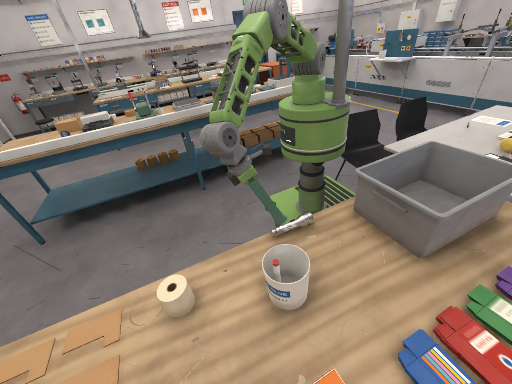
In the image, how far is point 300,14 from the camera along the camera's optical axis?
291.80 inches

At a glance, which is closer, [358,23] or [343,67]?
[343,67]

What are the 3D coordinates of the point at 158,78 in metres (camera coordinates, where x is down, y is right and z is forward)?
(-2.174, -1.868, 4.305)

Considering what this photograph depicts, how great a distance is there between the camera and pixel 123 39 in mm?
5924

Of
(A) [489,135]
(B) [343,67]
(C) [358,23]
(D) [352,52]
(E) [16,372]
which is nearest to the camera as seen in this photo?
(E) [16,372]

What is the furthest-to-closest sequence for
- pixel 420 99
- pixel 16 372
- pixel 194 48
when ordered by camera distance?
1. pixel 194 48
2. pixel 420 99
3. pixel 16 372

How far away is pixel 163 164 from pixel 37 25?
5.65 meters

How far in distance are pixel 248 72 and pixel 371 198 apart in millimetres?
560

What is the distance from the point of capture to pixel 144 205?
2.66m

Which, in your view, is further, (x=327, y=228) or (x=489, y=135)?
(x=489, y=135)

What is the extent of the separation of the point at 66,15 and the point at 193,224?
6652mm

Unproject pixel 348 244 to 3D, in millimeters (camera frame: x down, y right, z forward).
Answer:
(175, 308, 747)

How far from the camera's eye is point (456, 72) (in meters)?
3.51

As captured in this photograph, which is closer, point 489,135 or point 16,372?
point 16,372

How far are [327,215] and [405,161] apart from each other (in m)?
0.37

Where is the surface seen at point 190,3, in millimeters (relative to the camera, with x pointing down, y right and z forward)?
(-5131, -1783, 6118)

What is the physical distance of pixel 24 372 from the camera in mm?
549

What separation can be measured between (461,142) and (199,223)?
2.18 m

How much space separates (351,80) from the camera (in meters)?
5.37

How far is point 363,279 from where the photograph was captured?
64.1cm

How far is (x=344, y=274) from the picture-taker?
2.168 ft

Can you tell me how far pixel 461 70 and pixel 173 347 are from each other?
4973 millimetres

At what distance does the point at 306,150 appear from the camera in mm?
1087
